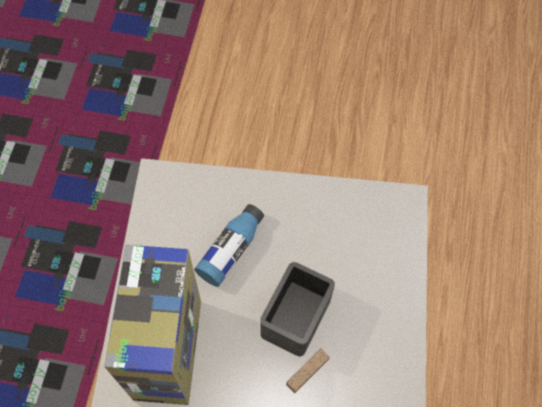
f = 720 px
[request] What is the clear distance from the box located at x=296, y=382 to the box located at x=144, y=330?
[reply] 13 cm
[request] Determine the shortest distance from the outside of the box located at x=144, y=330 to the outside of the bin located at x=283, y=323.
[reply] 9 cm
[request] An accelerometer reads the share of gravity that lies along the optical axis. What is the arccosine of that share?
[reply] 26°
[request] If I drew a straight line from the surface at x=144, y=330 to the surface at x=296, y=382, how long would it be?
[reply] 25 cm
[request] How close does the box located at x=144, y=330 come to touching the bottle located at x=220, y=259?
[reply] 3 cm
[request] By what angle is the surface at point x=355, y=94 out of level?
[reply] 0°
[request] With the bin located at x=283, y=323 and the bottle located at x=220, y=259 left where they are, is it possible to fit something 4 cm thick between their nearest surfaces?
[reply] yes
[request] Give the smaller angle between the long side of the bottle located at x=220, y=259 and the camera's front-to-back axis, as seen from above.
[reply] 32°
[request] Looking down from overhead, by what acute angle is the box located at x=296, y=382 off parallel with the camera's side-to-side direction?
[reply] 44°
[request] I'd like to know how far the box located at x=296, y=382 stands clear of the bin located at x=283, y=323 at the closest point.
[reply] 1 cm
